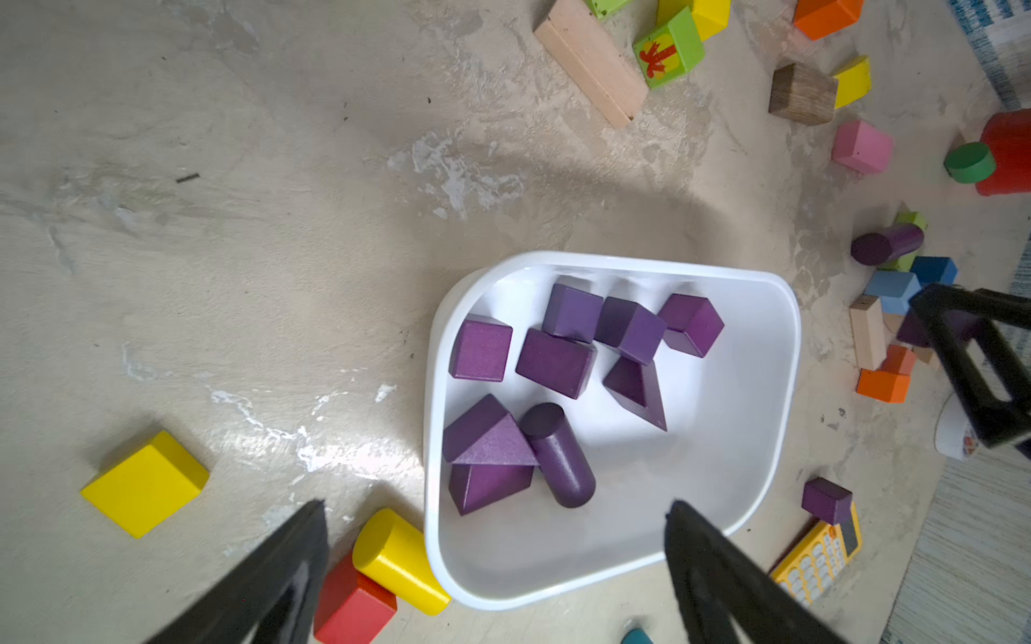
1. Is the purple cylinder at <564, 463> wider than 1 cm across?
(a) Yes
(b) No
a
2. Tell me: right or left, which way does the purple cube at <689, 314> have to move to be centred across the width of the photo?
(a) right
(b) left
b
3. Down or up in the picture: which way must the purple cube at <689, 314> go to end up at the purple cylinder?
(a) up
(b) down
b
